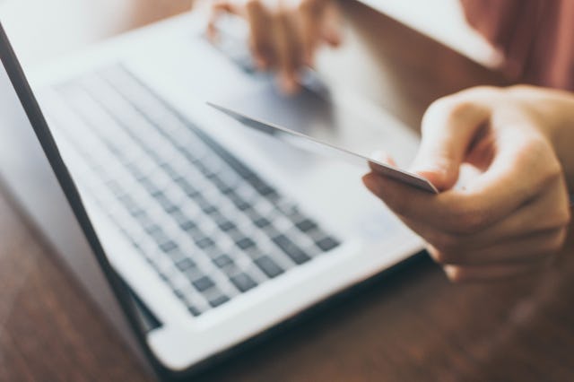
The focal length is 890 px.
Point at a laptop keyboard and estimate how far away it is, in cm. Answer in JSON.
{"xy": [178, 191], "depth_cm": 48.9}
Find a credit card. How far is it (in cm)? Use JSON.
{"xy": [326, 149], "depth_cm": 29.9}
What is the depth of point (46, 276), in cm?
48.3
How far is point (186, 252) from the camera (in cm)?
44.7
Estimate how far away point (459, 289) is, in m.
0.447
